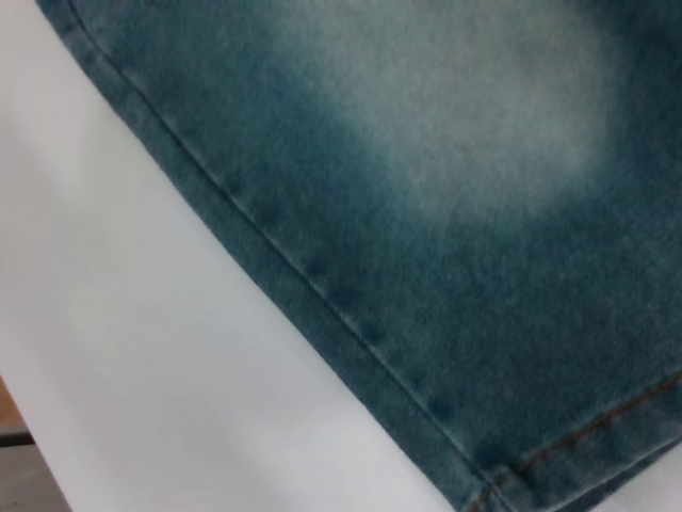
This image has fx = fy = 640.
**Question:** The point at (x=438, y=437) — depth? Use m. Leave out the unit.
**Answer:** 0.220

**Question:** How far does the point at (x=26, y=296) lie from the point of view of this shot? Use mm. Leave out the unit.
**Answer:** 304

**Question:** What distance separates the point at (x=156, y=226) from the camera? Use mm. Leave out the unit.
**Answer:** 282

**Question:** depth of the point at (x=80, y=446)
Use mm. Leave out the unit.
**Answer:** 280

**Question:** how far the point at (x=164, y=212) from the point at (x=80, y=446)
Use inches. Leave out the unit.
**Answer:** 4.2

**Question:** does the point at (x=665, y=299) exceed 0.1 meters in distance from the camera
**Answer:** Yep

